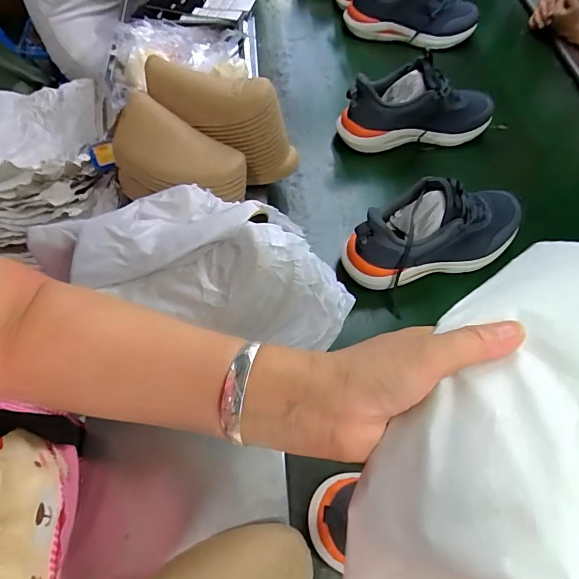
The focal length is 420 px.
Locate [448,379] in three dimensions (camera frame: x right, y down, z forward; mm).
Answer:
(86, 49, 225)

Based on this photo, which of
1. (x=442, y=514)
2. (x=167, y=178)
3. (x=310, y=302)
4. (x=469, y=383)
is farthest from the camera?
(x=167, y=178)

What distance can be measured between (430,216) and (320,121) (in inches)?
19.44

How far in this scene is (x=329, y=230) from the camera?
0.707 meters

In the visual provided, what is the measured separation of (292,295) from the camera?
424mm

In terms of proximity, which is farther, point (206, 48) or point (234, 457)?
point (206, 48)

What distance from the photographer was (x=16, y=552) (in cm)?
28.7

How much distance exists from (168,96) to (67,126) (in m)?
0.363

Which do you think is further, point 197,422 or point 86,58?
point 86,58

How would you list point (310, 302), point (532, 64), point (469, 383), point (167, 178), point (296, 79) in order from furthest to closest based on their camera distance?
point (532, 64), point (296, 79), point (167, 178), point (310, 302), point (469, 383)

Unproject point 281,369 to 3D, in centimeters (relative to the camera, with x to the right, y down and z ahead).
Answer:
(-0.4, 4.3, 22.3)

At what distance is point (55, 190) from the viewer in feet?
2.352

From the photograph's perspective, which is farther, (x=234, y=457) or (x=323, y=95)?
(x=323, y=95)

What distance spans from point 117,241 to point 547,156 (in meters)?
1.239

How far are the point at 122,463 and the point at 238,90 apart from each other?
20.55 inches

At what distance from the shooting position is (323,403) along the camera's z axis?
0.213m

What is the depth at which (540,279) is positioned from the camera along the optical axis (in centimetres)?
26.2

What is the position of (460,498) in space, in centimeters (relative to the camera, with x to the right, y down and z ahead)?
(7.6, 9.2, 18.3)

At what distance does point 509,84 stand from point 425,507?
1.223m

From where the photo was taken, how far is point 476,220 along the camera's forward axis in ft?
2.048

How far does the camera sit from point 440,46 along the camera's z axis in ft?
3.379

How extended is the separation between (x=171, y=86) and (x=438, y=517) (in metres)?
0.619

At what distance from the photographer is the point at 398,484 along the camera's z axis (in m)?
0.203
